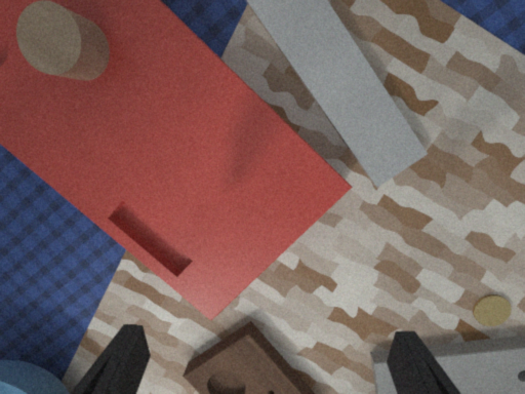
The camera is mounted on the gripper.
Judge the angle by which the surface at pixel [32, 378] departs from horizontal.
78 deg.
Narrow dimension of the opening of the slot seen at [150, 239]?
0.013 metres.
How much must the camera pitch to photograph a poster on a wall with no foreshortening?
75 deg.
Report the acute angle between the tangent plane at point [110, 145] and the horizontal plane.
0 deg.
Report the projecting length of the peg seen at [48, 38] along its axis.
0.020 metres.
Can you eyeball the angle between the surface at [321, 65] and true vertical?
90 deg.
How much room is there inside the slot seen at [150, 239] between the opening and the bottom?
0.007 metres.
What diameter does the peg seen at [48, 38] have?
0.026 metres.
